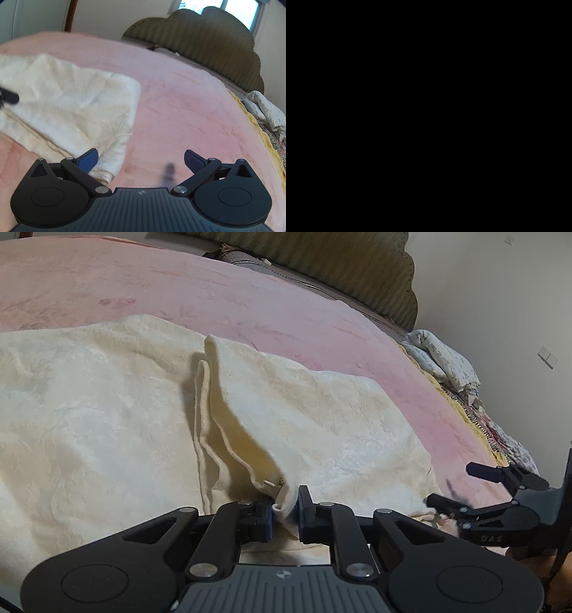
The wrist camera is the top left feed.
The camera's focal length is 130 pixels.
Is the point at 32,159 nearer the camera than the point at 52,27 is?
=> Yes
Is the point at 193,105 nearer the camera than the point at 147,16 is?
=> Yes
How far into the scene is the point at 220,40, counting from the camera? In cm, please.
=> Approx. 114.0 cm
Given 55 cm, is the point at 230,40 nearer the camera than that?
=> No
What's the depth to the point at 63,21? In cm, please.
=> Approx. 106.5 cm
How far apart, point to point, are the point at 147,16 and the point at 220,40? In cm, please.
=> Approx. 87.3 cm
I want to know how far the point at 52,27 is from the point at 32,159. In cm, please.
=> Approx. 162.8 cm
how far away is the point at 230,40 from the point at 193,105
In cm, please.
=> Approx. 146.8 cm
